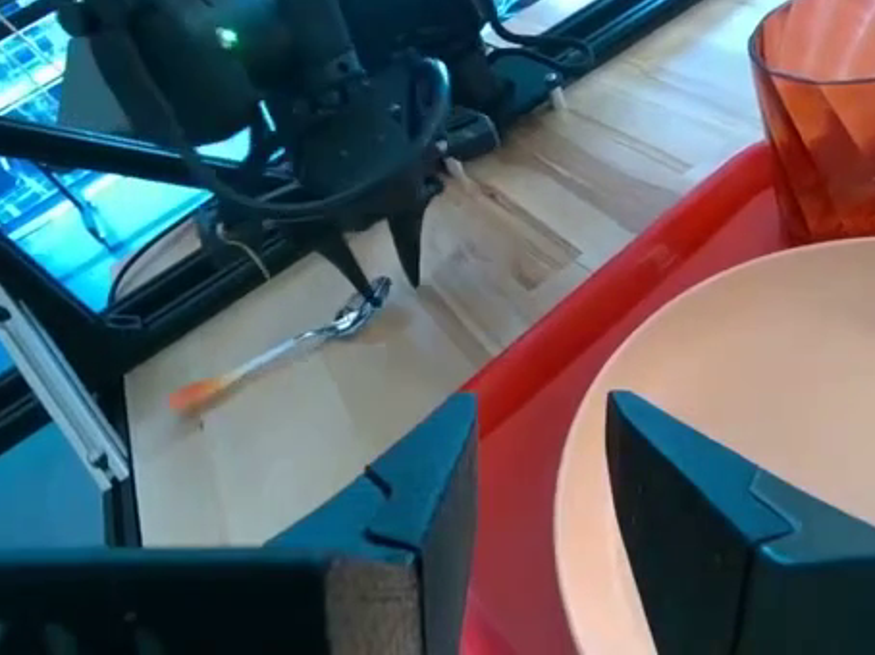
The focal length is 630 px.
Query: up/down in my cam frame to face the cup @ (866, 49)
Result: Up
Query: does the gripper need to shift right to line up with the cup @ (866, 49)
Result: Yes
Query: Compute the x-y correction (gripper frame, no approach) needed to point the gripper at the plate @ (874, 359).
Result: Right: 6.4 inches, down: 2.4 inches
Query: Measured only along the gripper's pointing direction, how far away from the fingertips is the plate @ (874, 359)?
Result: 6.1 inches
